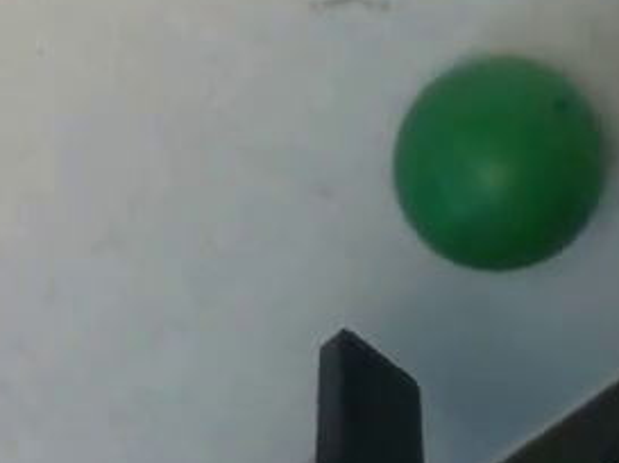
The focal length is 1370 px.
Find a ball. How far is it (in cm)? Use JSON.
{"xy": [499, 160], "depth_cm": 26.6}
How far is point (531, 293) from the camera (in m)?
0.33
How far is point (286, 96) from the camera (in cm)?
30.1
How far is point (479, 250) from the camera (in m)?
0.28
